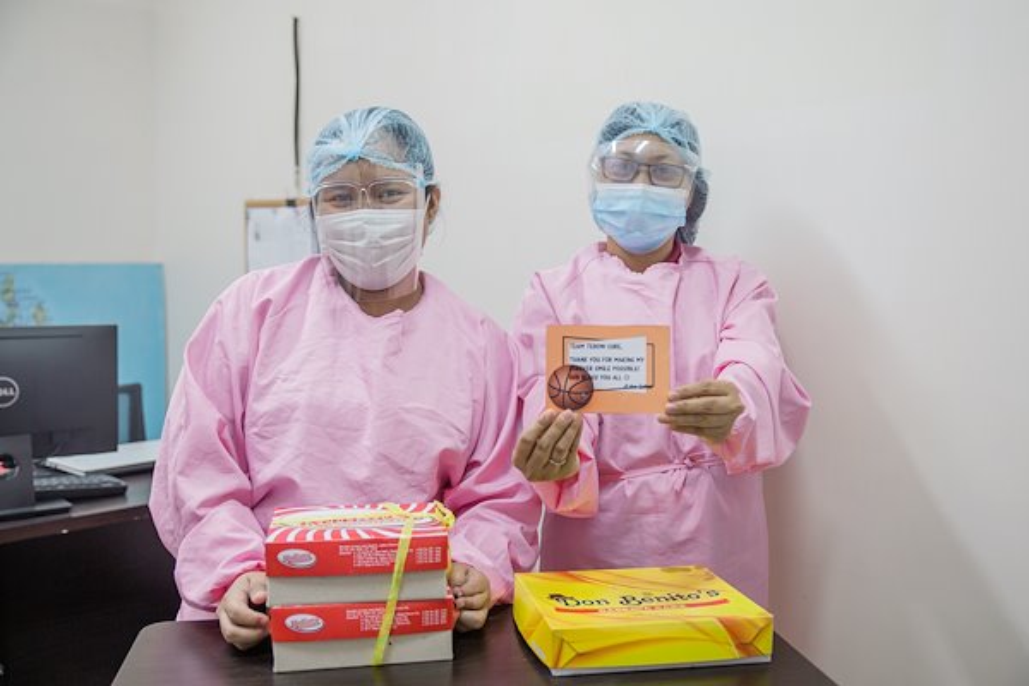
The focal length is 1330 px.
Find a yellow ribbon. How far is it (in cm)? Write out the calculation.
Position in the image: (398, 566)
Edges: (373, 666), (433, 501)
Apparent span = √((433 - 373)² + (666 - 501)²) = 176 px
Actual span ≈ 20.7 cm
Distance = focal length · actual span / apparent span = 1330 · 20.7 / 176 = 156.4 cm
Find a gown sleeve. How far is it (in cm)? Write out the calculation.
Position in the image: (208, 467)
Edges: (201, 618), (225, 295)
Apparent span = √((225 - 201)² + (618 - 295)²) = 324 px
Actual span ≈ 41.8 cm
Distance = focal length · actual span / apparent span = 1330 · 41.8 / 324 = 171.6 cm
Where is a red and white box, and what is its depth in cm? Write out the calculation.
Position in the image: (354, 554)
Edges: (266, 558), (448, 549)
Apparent span = √((448 - 266)² + (558 - 549)²) = 182 px
Actual span ≈ 20.0 cm
Distance = focal length · actual span / apparent span = 1330 · 20.0 / 182 = 146.2 cm
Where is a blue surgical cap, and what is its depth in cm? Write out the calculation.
Position in the image: (669, 134)
Edges: (631, 103), (705, 206)
Apparent span = √((705 - 631)² + (206 - 103)²) = 127 px
Actual span ≈ 19.0 cm
Distance = focal length · actual span / apparent span = 1330 · 19.0 / 127 = 199.0 cm
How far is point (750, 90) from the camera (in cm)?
221.4
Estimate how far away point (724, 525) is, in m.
1.912
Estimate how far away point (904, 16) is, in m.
1.969
